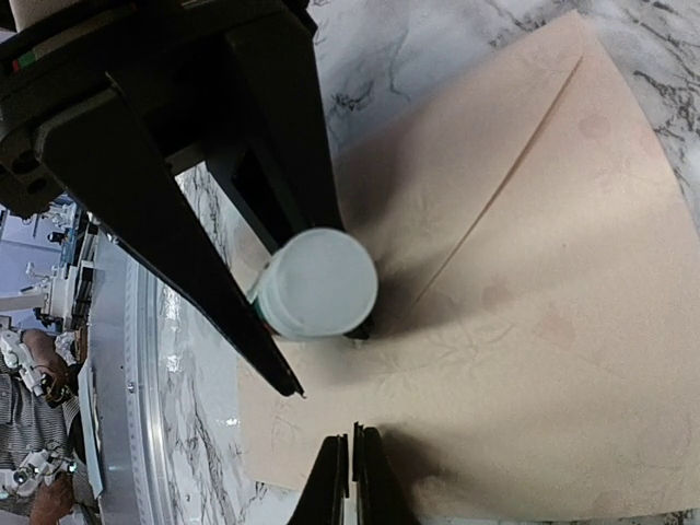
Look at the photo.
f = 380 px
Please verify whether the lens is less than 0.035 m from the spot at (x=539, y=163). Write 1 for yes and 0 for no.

0

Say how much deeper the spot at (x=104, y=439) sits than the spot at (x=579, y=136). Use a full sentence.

The spot at (x=104, y=439) is farther from the camera than the spot at (x=579, y=136) by 0.35 m.

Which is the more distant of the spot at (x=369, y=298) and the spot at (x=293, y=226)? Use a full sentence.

Of the spot at (x=369, y=298) and the spot at (x=293, y=226), the one farther from the camera is the spot at (x=293, y=226).

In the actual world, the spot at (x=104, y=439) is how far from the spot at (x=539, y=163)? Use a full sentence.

The 3D distance between the spot at (x=104, y=439) and the spot at (x=539, y=163) comes to 0.58 m.

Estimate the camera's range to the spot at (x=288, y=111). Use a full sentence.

The distance from the camera to the spot at (x=288, y=111) is 0.08 m.

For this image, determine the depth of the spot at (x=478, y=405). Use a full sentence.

From the viewpoint of this photo, the spot at (x=478, y=405) is 0.08 m away.

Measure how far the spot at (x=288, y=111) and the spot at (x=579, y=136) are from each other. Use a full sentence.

The estimated distance from the spot at (x=579, y=136) to the spot at (x=288, y=111) is 0.06 m.

